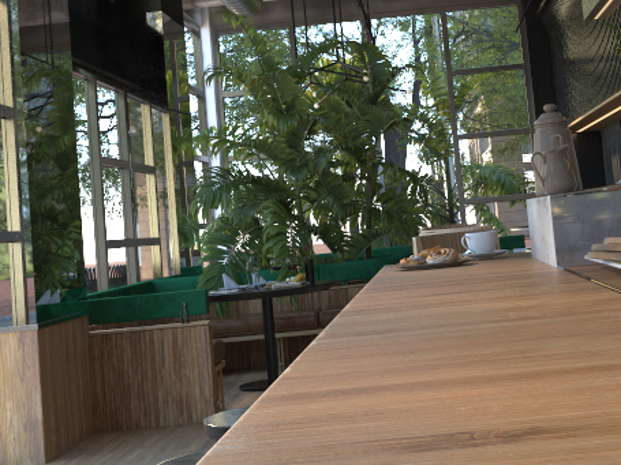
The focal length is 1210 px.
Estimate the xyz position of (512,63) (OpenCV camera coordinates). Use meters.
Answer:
(2.53, -2.12, 14.97)

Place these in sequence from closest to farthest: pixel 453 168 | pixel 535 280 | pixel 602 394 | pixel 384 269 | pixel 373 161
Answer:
1. pixel 602 394
2. pixel 535 280
3. pixel 384 269
4. pixel 373 161
5. pixel 453 168

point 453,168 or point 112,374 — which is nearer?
point 112,374

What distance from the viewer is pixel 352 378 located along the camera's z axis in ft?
3.47

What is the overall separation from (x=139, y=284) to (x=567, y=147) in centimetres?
806

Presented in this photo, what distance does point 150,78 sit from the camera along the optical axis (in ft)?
36.4

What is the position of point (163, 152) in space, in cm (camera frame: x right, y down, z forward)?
(-133, -74, 1111)

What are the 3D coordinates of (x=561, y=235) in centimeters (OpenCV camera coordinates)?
(49, 1, 234)

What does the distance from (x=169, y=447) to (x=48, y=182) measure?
175cm

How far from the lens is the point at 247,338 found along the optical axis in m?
10.4

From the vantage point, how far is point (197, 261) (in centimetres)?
1191

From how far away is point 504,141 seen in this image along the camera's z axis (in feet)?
49.2

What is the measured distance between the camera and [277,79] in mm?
11343

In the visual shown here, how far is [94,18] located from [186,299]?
118 inches

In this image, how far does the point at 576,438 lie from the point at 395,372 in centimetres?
38

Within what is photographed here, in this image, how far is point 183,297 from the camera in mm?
8096

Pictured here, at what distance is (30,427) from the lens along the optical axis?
7.14m

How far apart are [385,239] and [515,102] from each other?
7.71ft

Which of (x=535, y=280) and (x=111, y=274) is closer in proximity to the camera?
(x=535, y=280)

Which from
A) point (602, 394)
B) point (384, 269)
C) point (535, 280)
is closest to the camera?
point (602, 394)

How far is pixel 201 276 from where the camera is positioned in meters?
10.9

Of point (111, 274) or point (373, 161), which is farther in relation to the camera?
point (373, 161)

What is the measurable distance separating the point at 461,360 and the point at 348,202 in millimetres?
9898
